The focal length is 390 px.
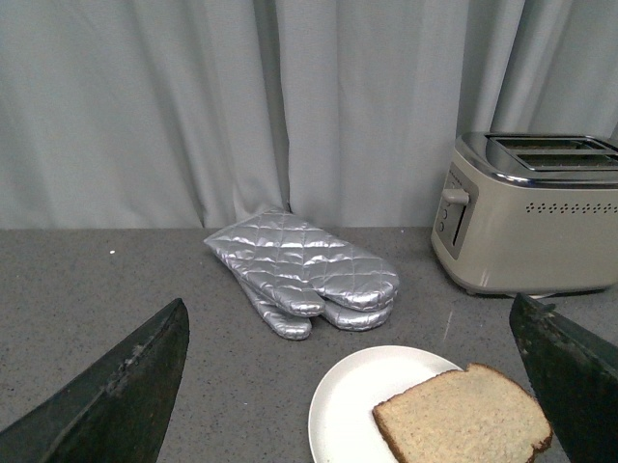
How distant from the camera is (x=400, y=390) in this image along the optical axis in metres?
0.410

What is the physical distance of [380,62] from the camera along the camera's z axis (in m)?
0.545

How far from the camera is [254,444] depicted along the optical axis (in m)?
0.355

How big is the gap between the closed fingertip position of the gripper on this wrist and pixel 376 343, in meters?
0.389

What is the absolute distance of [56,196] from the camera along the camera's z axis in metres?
0.626

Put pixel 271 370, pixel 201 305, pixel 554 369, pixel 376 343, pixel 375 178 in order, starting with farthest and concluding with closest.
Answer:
pixel 375 178 → pixel 201 305 → pixel 376 343 → pixel 271 370 → pixel 554 369

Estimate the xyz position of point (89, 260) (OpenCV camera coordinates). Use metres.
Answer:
(-0.334, 0.036, 0.583)

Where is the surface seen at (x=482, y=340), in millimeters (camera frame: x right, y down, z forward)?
(215, 129, 474)

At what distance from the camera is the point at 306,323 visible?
46.4cm

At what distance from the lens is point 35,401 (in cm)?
38.3

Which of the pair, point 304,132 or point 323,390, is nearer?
point 323,390

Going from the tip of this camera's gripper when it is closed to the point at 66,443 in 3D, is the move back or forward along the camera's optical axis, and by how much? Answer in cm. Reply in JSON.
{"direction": "back", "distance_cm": 4.5}

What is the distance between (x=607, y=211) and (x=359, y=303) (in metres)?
0.310

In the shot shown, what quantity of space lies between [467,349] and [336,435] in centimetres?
20.0

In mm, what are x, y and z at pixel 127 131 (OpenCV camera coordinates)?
(-269, -157, 569)

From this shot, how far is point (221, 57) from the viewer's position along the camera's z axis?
506 millimetres

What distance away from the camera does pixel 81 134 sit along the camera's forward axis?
22.46 inches

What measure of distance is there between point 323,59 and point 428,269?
0.339 meters

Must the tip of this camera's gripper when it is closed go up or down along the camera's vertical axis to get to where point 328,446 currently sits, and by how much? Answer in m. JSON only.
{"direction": "down", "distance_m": 0.176}

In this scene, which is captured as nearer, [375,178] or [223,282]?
[223,282]

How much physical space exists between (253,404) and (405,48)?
1.614 feet

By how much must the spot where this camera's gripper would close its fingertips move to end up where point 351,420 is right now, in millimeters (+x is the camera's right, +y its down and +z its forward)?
(32, 163, 278)

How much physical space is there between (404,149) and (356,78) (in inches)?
5.26

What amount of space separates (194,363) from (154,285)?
0.525 ft

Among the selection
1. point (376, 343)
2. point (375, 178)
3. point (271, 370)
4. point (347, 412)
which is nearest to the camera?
point (347, 412)

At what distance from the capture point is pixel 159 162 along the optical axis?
1.965 feet
